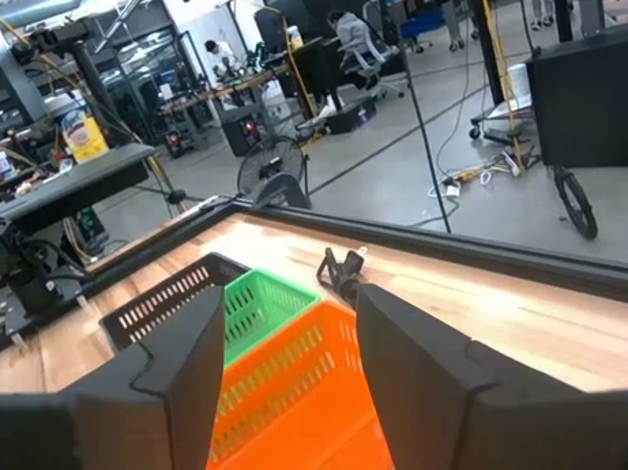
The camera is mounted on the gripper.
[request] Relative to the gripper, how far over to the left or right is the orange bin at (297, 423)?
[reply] Probably 22 mm to the right.
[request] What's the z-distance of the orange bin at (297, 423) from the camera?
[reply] The depth is 315 mm.
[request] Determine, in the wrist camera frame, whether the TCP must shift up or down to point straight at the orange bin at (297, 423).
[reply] Down, as the camera sees it.
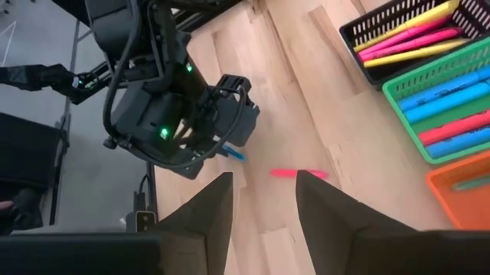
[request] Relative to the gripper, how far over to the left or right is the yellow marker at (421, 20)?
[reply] Probably 241 mm to the right.
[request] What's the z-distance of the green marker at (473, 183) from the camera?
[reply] The depth is 283 mm.
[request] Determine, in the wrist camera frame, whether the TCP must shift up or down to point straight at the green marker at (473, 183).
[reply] Down, as the camera sees it.
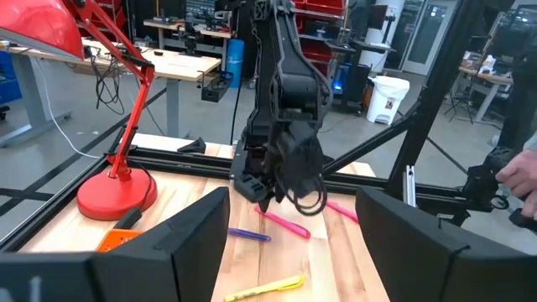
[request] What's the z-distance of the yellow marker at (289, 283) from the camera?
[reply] The depth is 445 mm.
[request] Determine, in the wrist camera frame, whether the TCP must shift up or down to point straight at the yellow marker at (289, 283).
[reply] Down, as the camera sees it.
